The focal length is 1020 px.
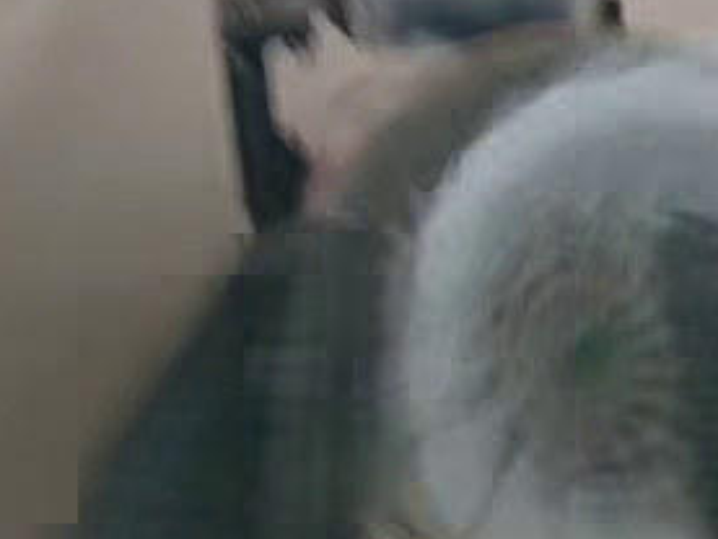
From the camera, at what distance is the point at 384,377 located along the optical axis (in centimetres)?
8.8

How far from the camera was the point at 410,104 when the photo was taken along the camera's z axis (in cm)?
11.5

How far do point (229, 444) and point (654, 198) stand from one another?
59mm

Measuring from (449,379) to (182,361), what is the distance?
0.033m

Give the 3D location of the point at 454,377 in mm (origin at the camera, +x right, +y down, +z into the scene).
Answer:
(9, 10, 100)

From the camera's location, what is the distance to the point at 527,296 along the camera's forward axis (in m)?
0.102

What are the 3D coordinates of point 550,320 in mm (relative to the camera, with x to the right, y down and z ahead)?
(19, 5, 102)

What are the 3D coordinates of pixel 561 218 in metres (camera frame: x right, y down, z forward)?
(0.021, -0.005, 0.104)

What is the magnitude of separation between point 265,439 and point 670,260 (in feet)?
0.156

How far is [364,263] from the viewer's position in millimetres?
89

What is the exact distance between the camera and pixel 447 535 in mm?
102

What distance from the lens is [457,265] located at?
3.97 inches

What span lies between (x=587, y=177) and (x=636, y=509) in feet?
0.110

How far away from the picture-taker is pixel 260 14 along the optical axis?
0.197 metres

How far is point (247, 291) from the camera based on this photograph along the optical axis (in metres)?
0.083

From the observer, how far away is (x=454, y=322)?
0.100 metres
